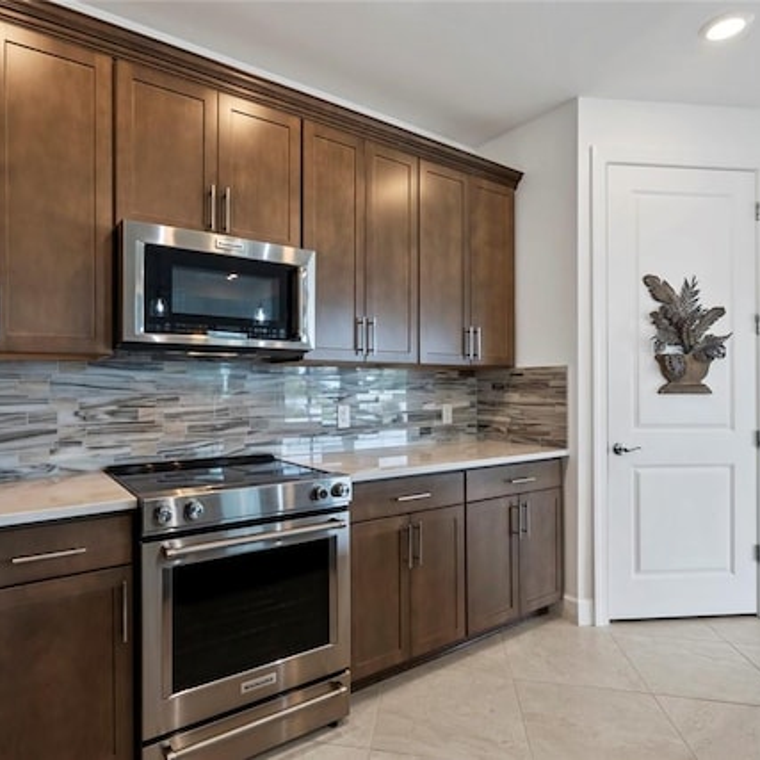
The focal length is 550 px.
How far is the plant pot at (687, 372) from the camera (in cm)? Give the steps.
Opposite edges: (656, 360), (712, 360)
Real span ≈ 30.4 cm
Apparent span = 712 - 656 = 56 px
Distance from the camera = focal length · real span / apparent span = 550 · 30.4 / 56 = 298.6 cm
